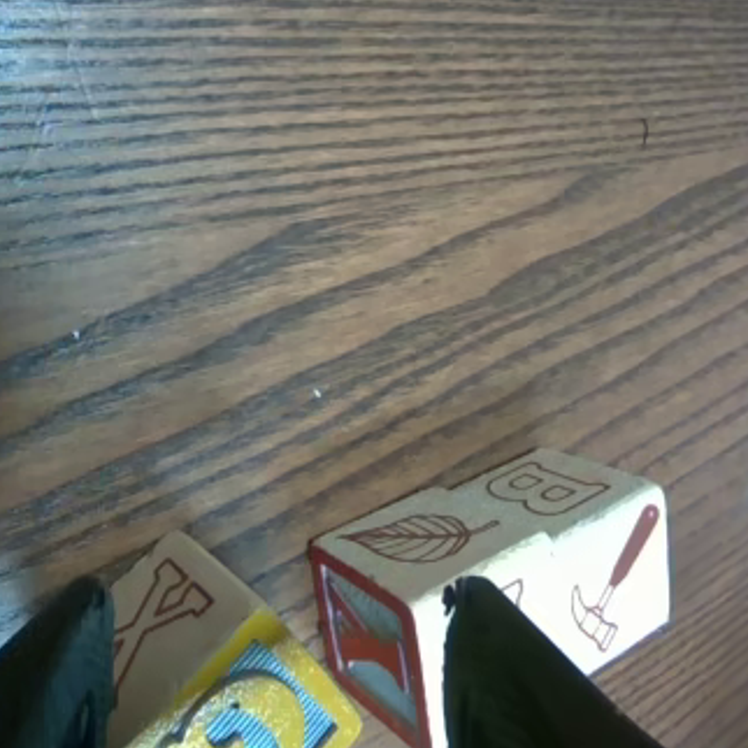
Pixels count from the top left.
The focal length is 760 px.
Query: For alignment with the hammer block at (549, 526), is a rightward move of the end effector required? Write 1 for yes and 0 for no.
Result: 1
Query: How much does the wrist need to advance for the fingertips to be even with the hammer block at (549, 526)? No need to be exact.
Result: Approximately 3 cm
